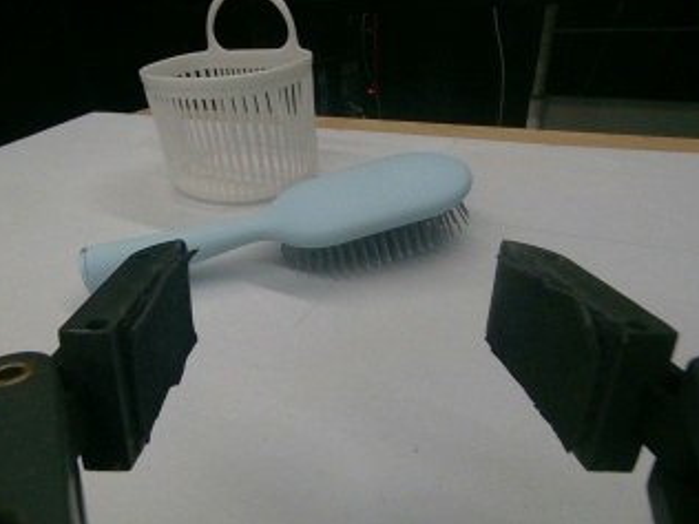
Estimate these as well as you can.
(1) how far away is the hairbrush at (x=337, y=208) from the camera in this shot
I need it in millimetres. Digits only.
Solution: 256
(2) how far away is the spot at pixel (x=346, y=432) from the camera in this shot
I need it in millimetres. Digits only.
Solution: 183
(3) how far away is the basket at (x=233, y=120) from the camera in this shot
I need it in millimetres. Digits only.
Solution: 314
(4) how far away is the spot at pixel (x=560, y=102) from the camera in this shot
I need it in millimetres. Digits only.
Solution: 1586
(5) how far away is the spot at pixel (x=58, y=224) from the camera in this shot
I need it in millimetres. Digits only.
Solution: 348
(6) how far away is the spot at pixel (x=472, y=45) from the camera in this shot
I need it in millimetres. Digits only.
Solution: 1569
